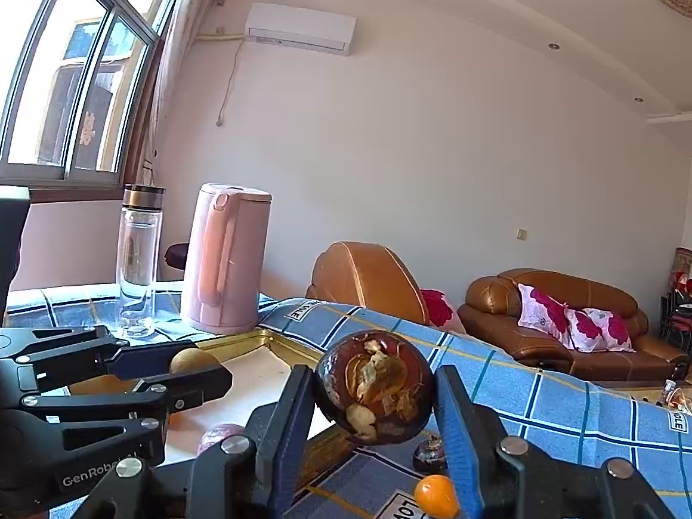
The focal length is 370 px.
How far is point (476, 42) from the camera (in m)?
2.490
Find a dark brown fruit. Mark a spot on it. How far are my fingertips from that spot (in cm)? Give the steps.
Where the fingertips would meet: at (374, 381), depth ≈ 12.9 cm
Dark brown fruit: at (374, 382), depth ≈ 10.6 cm
Ahead = object depth - fingertip depth = 10.6 - 12.9 = -2.3 cm
Right of the fingertips ≈ 0.0 cm
Down from the fingertips ≈ -0.6 cm
Total distance = sqrt(ahead^2 + right^2 + down^2) = sqrt((-2.3)^2 + 0.0^2 + (-0.6)^2) = 2.4 cm
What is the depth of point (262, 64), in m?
2.273
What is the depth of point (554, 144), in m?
2.791
